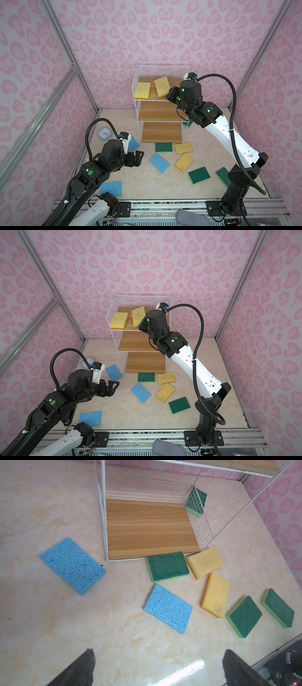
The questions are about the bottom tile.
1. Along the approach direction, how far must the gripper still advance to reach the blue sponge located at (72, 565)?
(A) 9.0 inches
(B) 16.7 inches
A
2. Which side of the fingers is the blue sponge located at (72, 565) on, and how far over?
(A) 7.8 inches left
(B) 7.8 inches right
A
